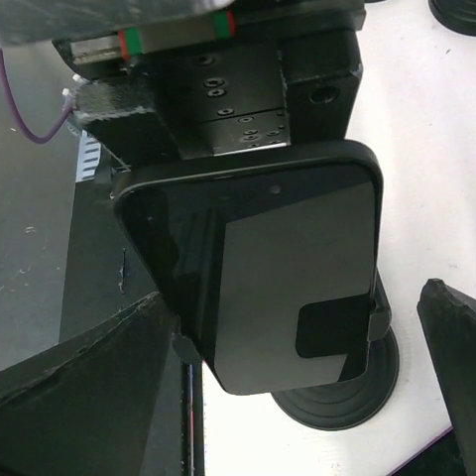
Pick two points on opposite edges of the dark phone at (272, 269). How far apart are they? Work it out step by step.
Real size ≈ 6.7 cm
Endpoints: (158, 286), (376, 255)
Size in pixels = √((376 − 158)² + (286 − 255)²) = 220 px
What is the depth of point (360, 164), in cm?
10.9
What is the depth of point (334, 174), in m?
0.109
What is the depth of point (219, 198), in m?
0.111
